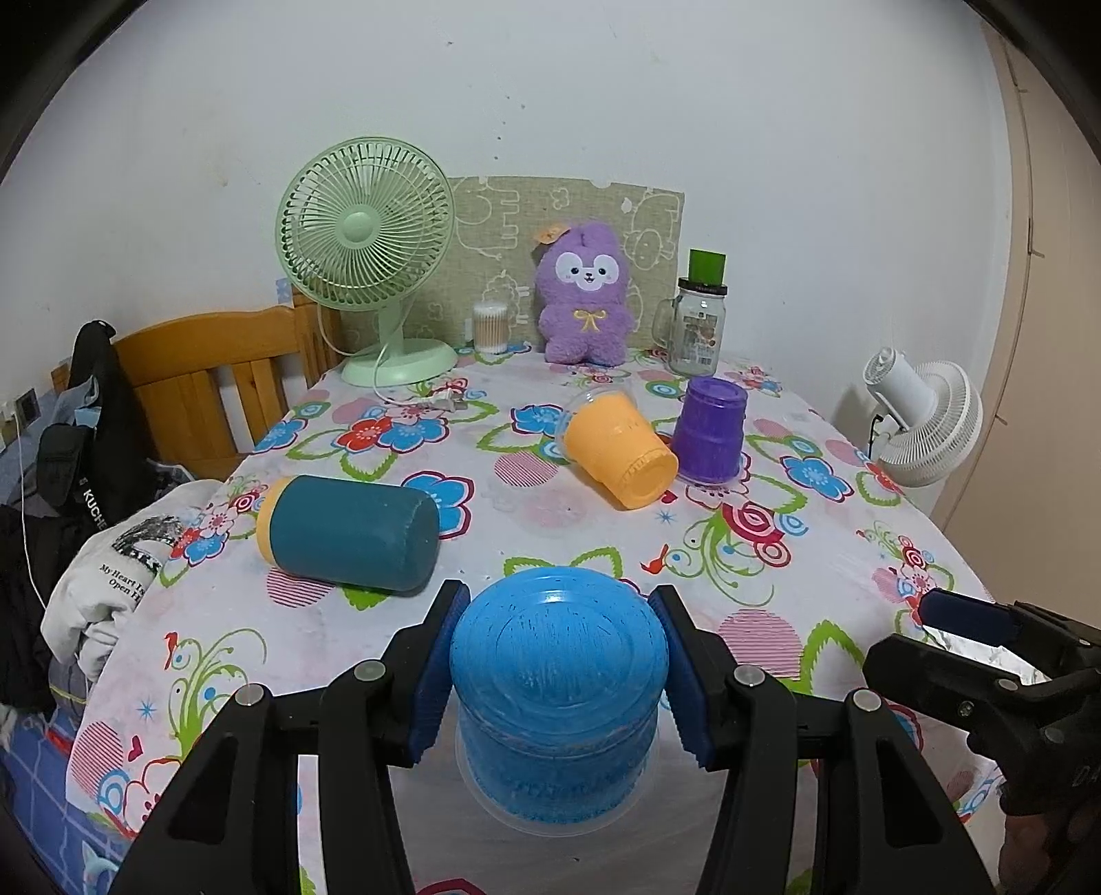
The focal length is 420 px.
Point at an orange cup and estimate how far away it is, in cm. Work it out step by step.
Position in the image: (620, 451)
Opposite edges: (585, 473), (650, 423)
Size in the image = sqrt((650 - 585)**2 + (473 - 423)**2) = 82 px
True size ~ 6.2 cm
Depth = focal length * true size / size in the image = 420 * 6.2 / 82 = 31.8 cm
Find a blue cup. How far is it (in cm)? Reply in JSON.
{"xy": [559, 696], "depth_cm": 8.6}
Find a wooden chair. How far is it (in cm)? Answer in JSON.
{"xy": [207, 386], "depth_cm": 60.1}
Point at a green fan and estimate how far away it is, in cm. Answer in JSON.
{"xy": [369, 248], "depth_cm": 38.8}
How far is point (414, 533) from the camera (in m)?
0.225
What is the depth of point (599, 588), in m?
0.106
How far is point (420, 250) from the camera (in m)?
0.423
